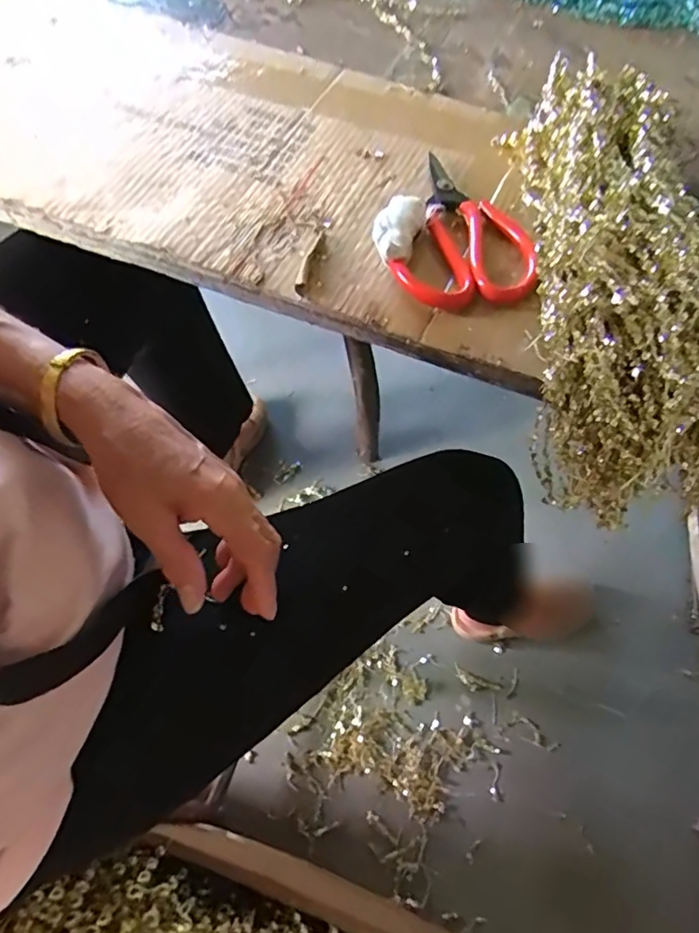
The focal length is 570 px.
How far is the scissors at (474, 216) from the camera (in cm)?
43.5
